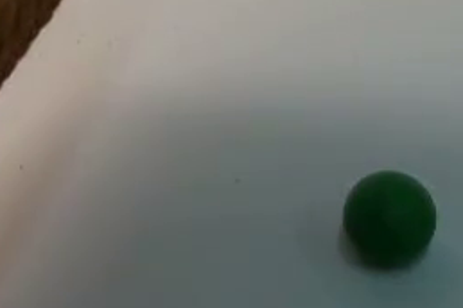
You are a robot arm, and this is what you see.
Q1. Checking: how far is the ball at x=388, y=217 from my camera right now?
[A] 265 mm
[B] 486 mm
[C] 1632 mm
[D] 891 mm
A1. B

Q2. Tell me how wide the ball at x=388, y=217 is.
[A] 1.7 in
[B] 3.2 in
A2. A

